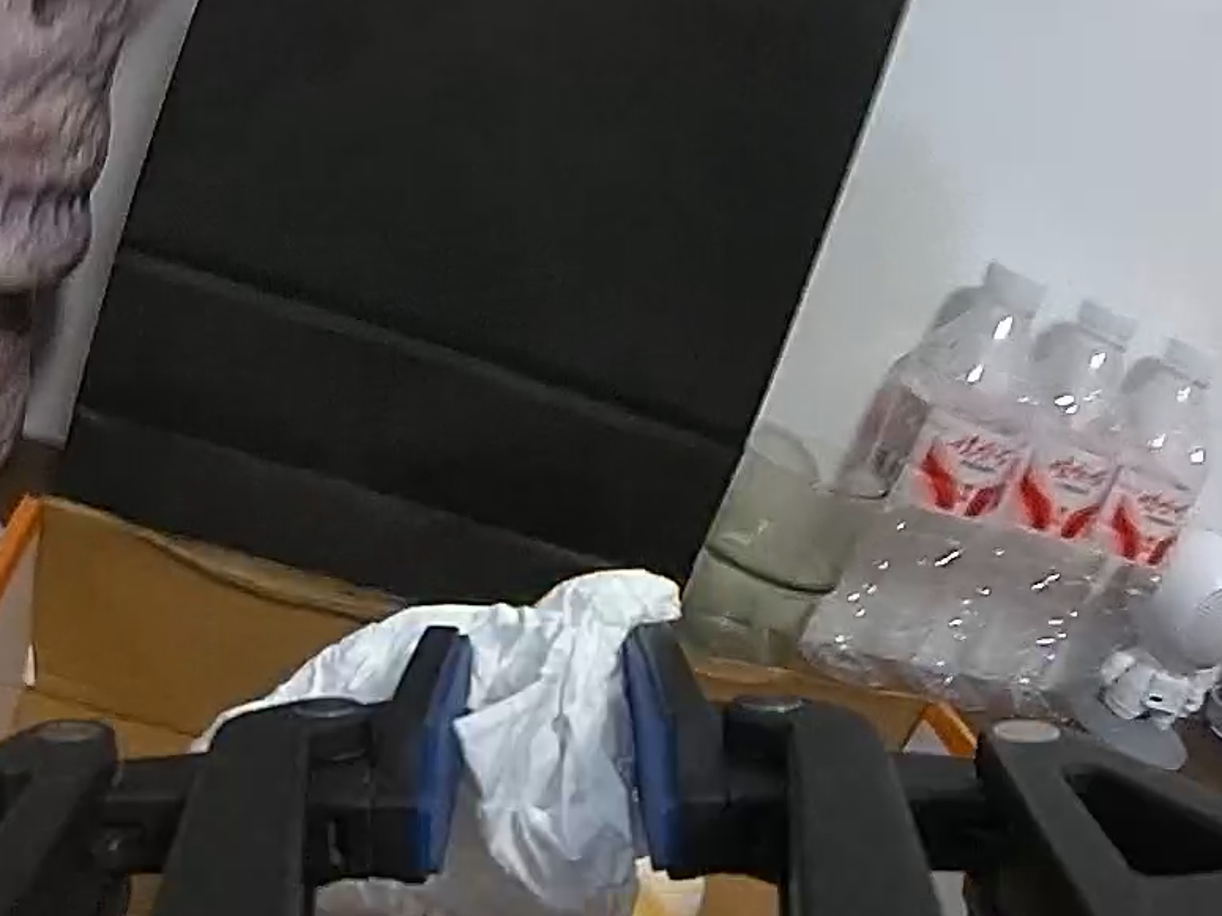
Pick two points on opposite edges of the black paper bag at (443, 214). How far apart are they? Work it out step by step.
Actual size ≈ 25.0 cm
Edges: (161, 112), (785, 339)
Size in the image = √((785 - 161)² + (339 - 112)²) = 664 px
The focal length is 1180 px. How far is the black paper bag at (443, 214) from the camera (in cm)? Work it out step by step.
Distance = focal length × actual size / size in the image = 1180 × 25.0 / 664 = 44.4 cm
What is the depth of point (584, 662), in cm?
13.1
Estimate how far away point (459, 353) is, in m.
0.445
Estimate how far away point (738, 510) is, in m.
0.559
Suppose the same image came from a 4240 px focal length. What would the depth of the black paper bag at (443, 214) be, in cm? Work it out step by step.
Distance = focal length × actual size / size in the image = 4240 × 25.0 / 664 = 159.6 cm
